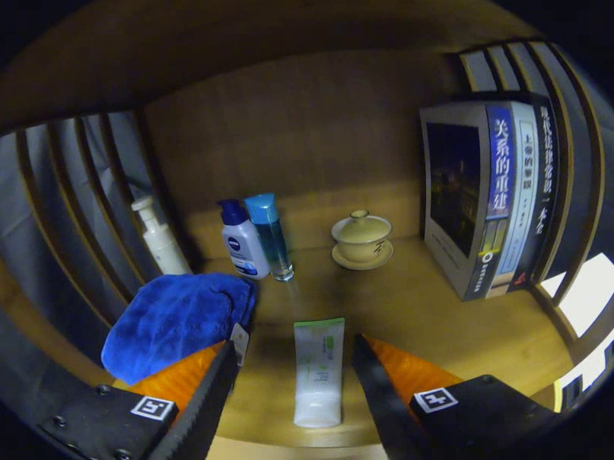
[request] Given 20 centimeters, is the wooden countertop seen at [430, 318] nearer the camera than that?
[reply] nope
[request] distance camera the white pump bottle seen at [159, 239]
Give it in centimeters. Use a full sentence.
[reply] The distance between the lens and the white pump bottle seen at [159, 239] is 32.5 centimeters.
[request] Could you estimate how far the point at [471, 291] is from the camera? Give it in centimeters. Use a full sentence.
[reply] Looking through the camera, the point at [471, 291] is about 24.3 centimeters away.
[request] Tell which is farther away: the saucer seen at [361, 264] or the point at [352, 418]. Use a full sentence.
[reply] For the saucer seen at [361, 264] versus the point at [352, 418], the deeper object is the saucer seen at [361, 264].
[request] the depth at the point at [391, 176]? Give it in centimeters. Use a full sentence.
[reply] Seen from the camera, the point at [391, 176] lies at a depth of 38.4 centimeters.
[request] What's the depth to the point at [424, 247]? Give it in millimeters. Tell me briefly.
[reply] The depth of the point at [424, 247] is 387 millimeters.
